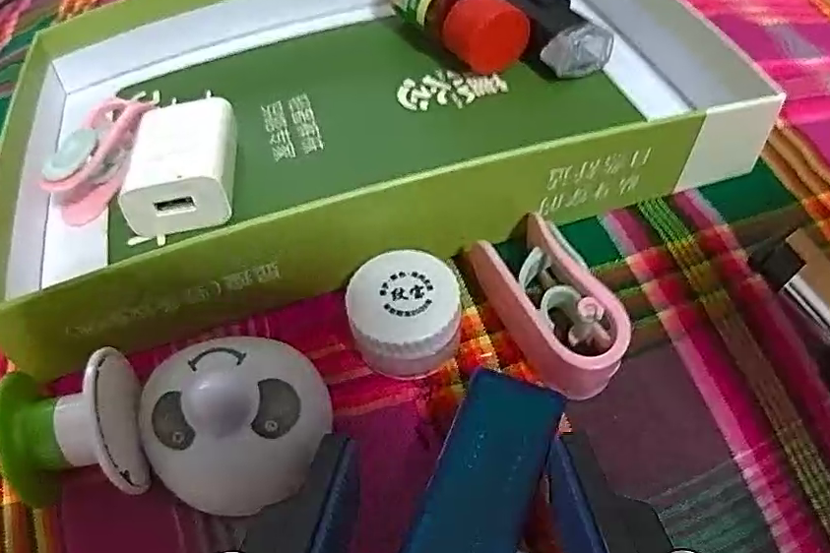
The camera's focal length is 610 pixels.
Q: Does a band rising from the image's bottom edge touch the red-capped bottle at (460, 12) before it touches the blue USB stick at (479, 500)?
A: No
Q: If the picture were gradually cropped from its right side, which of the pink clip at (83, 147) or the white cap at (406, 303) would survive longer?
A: The pink clip
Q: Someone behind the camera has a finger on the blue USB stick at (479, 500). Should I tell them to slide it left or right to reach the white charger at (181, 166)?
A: Left
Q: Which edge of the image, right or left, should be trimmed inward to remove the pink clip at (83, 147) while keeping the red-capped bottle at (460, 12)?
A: Left
